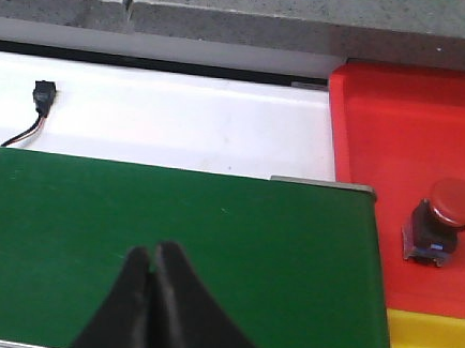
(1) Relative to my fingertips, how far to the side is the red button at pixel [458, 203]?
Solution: right by 22.1 centimetres
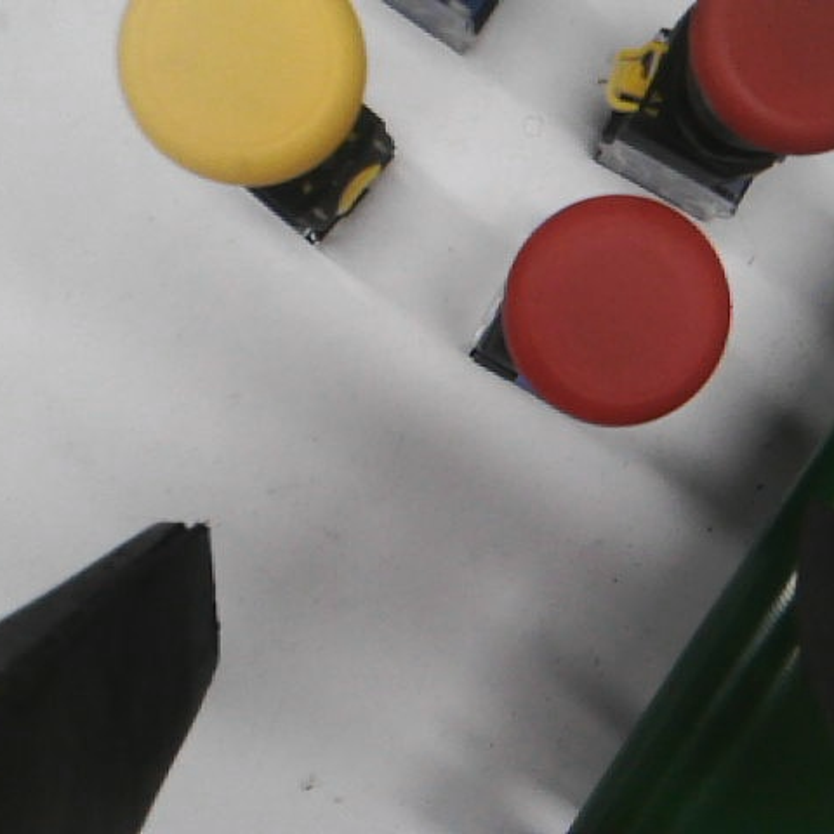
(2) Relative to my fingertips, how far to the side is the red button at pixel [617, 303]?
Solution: right by 1.9 centimetres
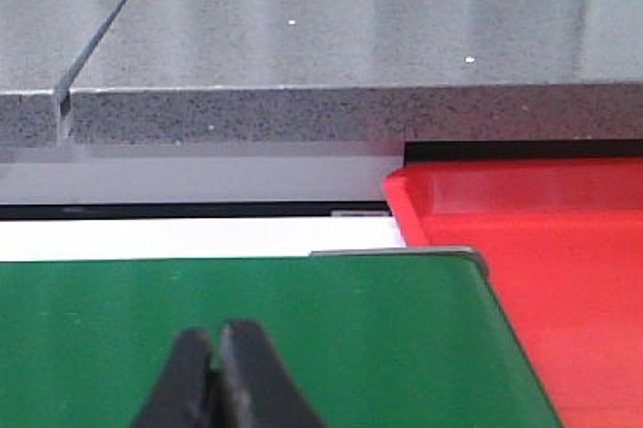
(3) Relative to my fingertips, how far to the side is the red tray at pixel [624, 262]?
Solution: right by 23.4 centimetres
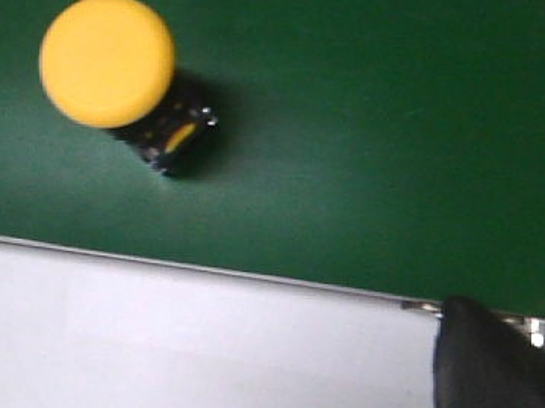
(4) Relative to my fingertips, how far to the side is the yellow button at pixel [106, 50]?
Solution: left by 2.4 centimetres
